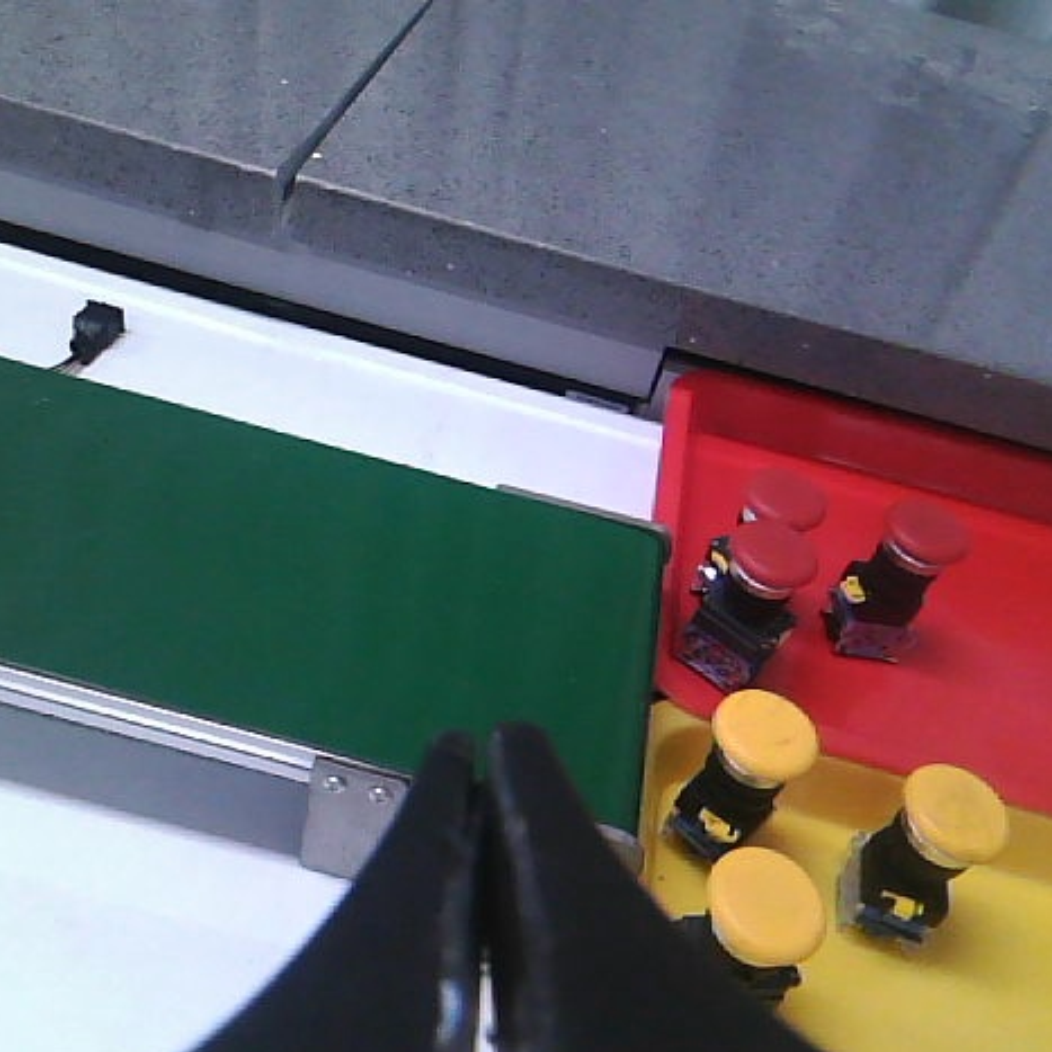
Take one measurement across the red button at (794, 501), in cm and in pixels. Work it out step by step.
Real span ≈ 3.5 cm
Opposite edges: (749, 486), (826, 512)
Span in the image = sqrt((826 - 749)^2 + (512 - 486)^2) = 81 px
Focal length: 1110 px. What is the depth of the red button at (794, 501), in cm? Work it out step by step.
Depth = focal length * real span / span in the image = 1110 * 3.5 / 81 = 48.0 cm
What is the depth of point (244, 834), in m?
0.416
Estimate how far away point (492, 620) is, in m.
0.422
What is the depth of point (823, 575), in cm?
57.4
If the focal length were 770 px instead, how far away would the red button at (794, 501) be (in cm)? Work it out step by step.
Depth = focal length * real span / span in the image = 770 * 3.5 / 81 = 33.3 cm
